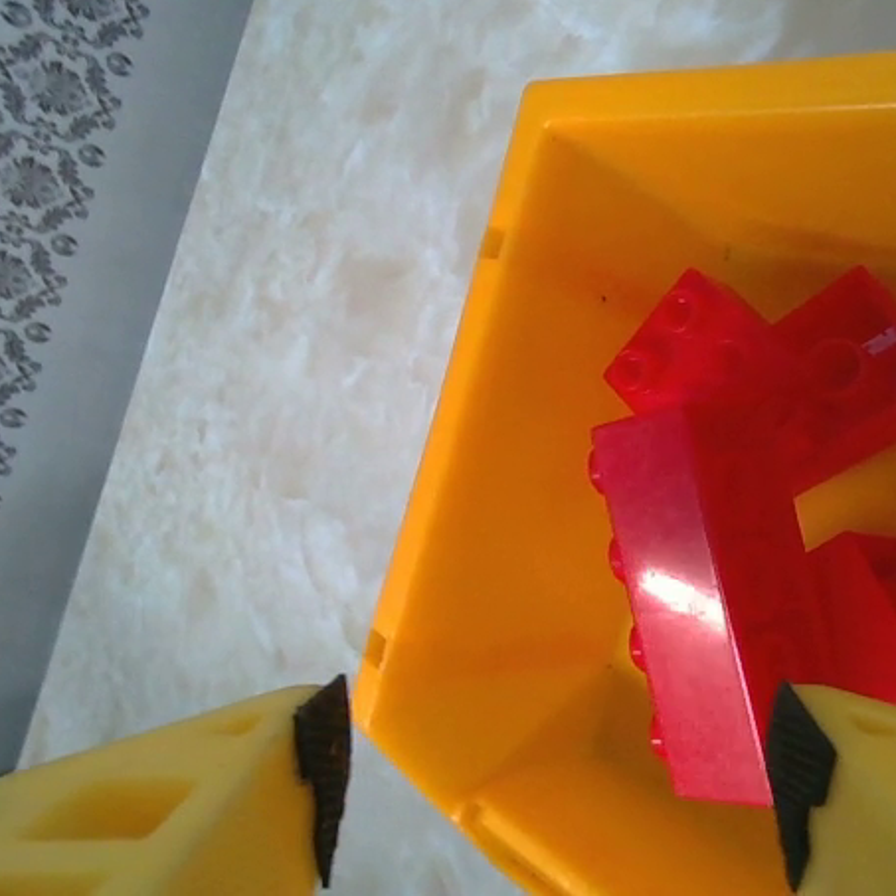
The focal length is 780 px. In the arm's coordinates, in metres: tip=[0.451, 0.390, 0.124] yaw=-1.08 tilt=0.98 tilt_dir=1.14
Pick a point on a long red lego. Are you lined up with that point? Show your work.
Long red lego: pixel (701, 622)
Where the gripper would land if lowered straight down: (733, 703)
Gap right in the image: about -0.005 m
Gap up in the image: about 0.013 m
Image right, in the arm's axes = (cos(yaw), sin(yaw)) = (cos(-1.08), sin(-1.08)) = (0.471, -0.882)
Image up, in the arm's axes = (-sin(yaw), cos(yaw)) = (0.882, 0.471)
Move = gap right * image right + gap up * image up = -0.005 * (0.471, -0.882) + 0.013 * (0.882, 0.471) = (0.009, 0.011) m
Goal = tip + move = (0.451, 0.390) + (0.009, 0.011) = (0.460, 0.401) m
Length of the move = sqrt(0.009^2 + 0.011^2) = 0.014 m
Lined up (within 0.02 m)? 0.014 < 0.02, so yes
